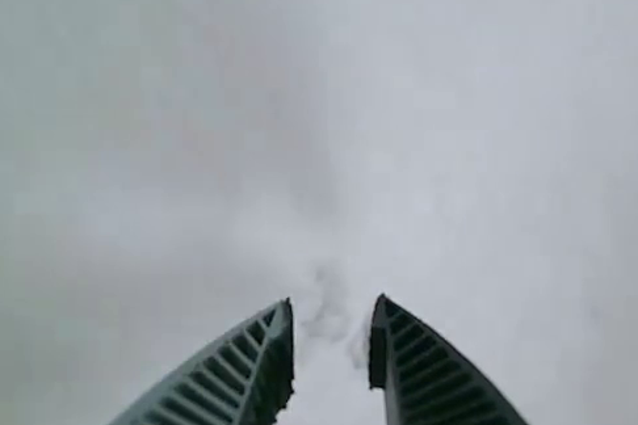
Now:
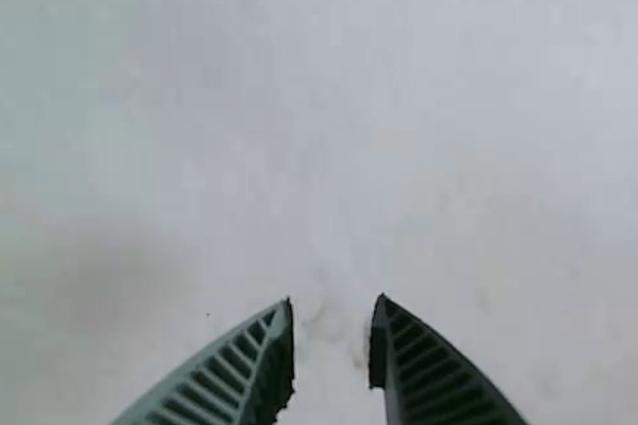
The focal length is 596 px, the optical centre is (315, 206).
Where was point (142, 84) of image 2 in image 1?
[192, 10]
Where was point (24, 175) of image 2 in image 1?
[35, 120]
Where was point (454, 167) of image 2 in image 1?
[576, 140]
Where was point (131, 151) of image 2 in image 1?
[173, 97]
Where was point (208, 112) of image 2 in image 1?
[273, 52]
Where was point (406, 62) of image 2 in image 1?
[533, 0]
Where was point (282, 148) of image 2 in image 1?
[364, 105]
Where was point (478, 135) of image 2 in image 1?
[611, 101]
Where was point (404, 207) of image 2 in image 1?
[508, 187]
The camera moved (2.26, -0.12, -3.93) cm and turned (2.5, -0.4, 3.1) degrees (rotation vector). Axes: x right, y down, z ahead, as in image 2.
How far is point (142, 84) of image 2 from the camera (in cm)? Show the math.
Match in image 1: (192, 10)
Lens distortion: small
Corrected for the turn = (192, 10) rotated by (-2.5, 0.4, -3.1) degrees = (188, 45)
Parallax in x = 188 - 142 = 46 px
Pixels from centre = 188 - 315 = -127 px
Depth = (focal length * move right - pixels from centre * move ahead) / parallax = (596 * 2.26 - (-127) * (-3.93)) / 46 = (1346.96 - 499.11) / 46 = 847.85 / 46 = 18.4 cm
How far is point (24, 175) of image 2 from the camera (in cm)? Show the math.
Match in image 1: (35, 120)
Lens distortion: small
Corrected for the turn = (35, 120) rotated by (-2.5, 0.4, -3.1) degrees = (38, 162)
Parallax in x = 38 - 24 = 14 px
Pixels from centre = 38 - 315 = -277 px
Depth = (focal length * move right - pixels from centre * move ahead) / parallax = (596 * 2.26 - (-277) * (-3.93)) / 14 = (1346.96 - 1088.61) / 14 = 258.35 / 14 = 18.5 cm
